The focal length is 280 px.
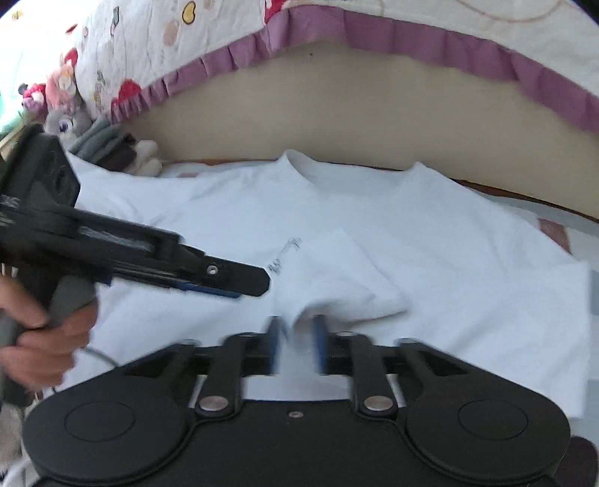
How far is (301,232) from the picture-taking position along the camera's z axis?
0.30 m

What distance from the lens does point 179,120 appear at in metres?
0.48

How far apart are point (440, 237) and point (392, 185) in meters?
0.11

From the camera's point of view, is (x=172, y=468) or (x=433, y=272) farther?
(x=433, y=272)

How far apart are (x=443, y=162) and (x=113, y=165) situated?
0.57 metres

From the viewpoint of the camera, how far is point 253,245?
310mm

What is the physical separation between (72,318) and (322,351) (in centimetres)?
14.6

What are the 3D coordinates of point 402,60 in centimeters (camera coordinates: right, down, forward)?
(12.2, -22.5, 23.7)

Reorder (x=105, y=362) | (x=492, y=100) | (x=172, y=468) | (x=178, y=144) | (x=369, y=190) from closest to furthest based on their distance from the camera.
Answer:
1. (x=172, y=468)
2. (x=492, y=100)
3. (x=105, y=362)
4. (x=369, y=190)
5. (x=178, y=144)

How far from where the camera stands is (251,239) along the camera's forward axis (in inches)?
12.54

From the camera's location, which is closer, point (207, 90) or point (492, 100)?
point (492, 100)

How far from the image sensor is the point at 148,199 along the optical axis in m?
0.46

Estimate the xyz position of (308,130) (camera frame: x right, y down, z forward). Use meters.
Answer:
(0.022, -0.191, 0.379)

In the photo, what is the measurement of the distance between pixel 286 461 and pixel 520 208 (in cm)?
38.4

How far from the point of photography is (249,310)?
0.833ft

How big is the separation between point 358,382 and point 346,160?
37.3 cm

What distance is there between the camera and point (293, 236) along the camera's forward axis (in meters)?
0.30

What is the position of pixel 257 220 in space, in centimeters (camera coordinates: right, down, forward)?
(-4.5, -4.9, 34.0)

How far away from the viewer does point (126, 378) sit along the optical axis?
0.06 meters

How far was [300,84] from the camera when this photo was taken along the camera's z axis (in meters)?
0.33

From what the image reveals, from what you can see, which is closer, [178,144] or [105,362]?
[105,362]

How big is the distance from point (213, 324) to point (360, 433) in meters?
0.23

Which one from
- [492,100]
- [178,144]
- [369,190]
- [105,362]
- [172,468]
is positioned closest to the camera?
[172,468]
